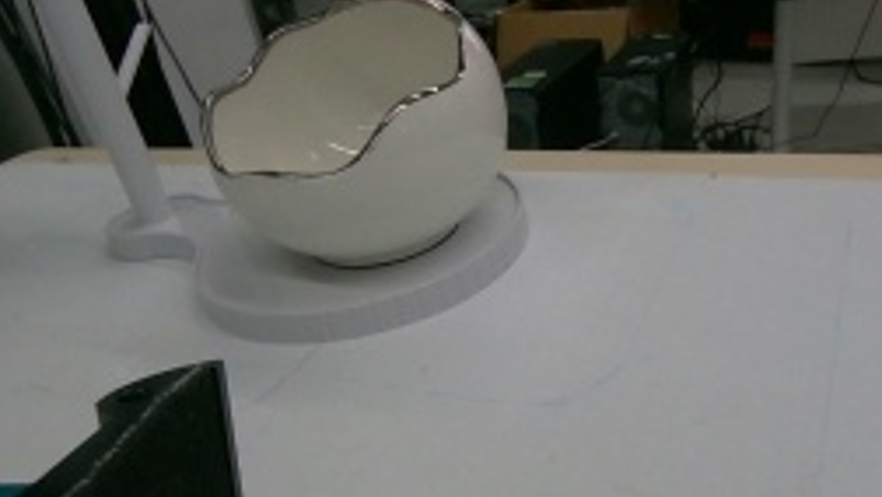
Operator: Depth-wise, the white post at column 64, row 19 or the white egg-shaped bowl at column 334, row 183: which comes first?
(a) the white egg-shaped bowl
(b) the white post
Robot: a
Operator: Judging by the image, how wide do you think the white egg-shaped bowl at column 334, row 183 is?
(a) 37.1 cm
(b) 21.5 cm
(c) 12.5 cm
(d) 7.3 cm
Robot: c
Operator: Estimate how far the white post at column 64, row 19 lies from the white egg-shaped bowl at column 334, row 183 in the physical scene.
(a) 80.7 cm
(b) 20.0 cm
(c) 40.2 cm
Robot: b
